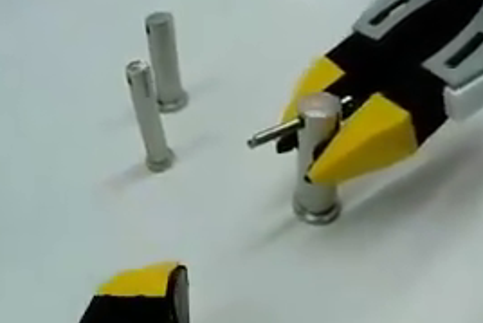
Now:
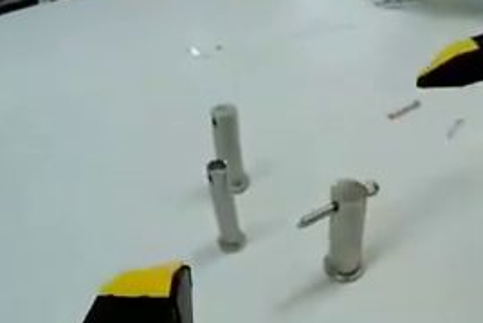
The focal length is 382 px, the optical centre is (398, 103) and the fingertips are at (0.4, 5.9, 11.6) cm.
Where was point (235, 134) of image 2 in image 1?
[172, 46]
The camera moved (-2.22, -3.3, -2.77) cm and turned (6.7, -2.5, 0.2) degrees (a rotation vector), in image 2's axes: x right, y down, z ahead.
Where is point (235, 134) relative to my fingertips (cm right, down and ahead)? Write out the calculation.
Same point in image 1: (172, 46)
Lens distortion: too large to triangulate
Depth by eye ≈ 24.6 cm
Right of the camera ≈ -11.2 cm
Down from the camera ≈ 2.1 cm
From the fingertips = (right, down, depth) - fingertips = (-11.2, 2.1, 24.6) - (0.4, 5.9, 11.6) = (-11.6, -3.8, 13.0) cm
Would closing now pinch that exact spot? no
